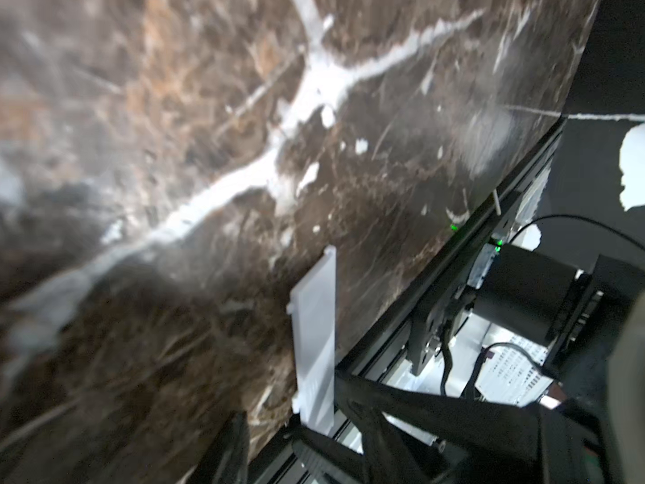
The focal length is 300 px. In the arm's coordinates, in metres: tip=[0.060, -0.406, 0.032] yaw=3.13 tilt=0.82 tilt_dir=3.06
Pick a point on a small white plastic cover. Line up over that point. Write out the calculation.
Small white plastic cover: at (313, 294)
Going straight down, the gripper lands at: (266, 389)
Error right in the picture ≈ 0.021 m
Error up in the picture ≈ 0.029 m
Picture right, in the arm's axes = (cos(yaw), sin(yaw)) = (cos(3.13), sin(3.13)) = (-1.000, 0.012)
Picture up, in the arm's axes = (-sin(yaw), cos(yaw)) = (-0.012, -1.000)
Move = error right × picture right + error up × picture up = 0.021 × (-1.000, 0.012) + 0.029 × (-0.012, -1.000) = (-0.021, -0.029) m
Target = tip + move = (0.060, -0.406) + (-0.021, -0.029) = (0.039, -0.435) m
Distance to move = √((-0.021)² + (-0.029)²) = 0.036 m
Already lined up (within 0.02 m)? 0.036 ≥ 0.02, so no
